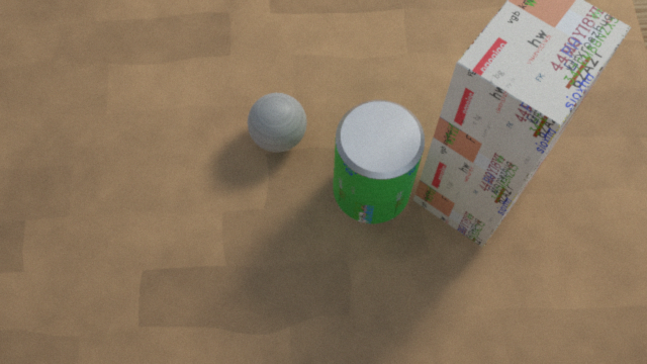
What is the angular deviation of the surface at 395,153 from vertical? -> 90°
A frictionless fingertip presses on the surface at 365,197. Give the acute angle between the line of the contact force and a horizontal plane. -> 0°
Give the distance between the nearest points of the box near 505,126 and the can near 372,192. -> 0.4 cm
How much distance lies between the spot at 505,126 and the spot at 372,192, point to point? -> 14.9 cm
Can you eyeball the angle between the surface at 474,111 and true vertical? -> 0°
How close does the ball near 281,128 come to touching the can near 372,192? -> 4.2 cm
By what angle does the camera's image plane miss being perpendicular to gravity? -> 24°
